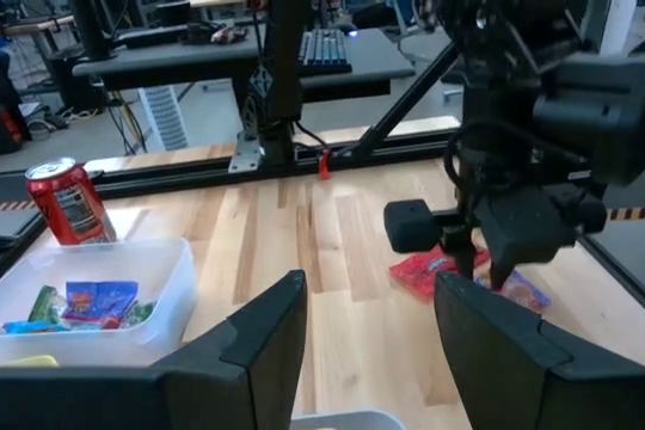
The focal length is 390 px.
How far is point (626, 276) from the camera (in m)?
0.399
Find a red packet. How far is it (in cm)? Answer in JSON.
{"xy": [417, 270], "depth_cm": 43.4}
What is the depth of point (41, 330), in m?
0.345
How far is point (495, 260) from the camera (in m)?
0.287
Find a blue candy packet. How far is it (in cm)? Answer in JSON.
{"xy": [100, 300], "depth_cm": 40.5}
